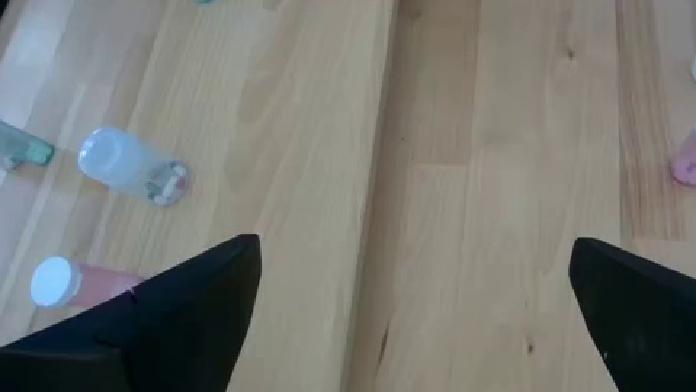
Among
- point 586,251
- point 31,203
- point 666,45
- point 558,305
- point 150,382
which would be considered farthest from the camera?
point 31,203

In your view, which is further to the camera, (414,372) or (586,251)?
(414,372)

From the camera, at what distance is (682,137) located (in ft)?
0.927

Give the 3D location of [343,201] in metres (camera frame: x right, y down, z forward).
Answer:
(-0.002, 0.003, 0.291)

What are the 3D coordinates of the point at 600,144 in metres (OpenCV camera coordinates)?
(0.165, -0.034, 0.296)

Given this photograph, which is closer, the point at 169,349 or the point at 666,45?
the point at 169,349

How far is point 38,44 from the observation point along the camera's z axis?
1.648 feet

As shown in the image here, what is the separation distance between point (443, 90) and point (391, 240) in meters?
0.117

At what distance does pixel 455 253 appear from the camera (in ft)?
0.997

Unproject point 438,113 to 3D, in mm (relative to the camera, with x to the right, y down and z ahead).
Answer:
(66, -60, 337)

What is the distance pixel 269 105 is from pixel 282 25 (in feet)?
0.218

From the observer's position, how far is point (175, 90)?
0.361 metres

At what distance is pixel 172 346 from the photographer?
0.072 metres

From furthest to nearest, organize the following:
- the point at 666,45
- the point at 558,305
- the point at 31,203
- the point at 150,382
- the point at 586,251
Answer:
the point at 31,203, the point at 666,45, the point at 558,305, the point at 586,251, the point at 150,382

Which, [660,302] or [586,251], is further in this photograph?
[586,251]

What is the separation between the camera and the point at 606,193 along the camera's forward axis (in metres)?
0.286

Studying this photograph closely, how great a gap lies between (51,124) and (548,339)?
1.531 feet

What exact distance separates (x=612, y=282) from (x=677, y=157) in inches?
9.29

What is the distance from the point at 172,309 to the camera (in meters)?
0.072

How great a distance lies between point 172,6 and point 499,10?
264mm

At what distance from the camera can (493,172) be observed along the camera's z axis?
31.2cm

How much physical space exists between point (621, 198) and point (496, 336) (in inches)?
4.55

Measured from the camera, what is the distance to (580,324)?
10.58 inches
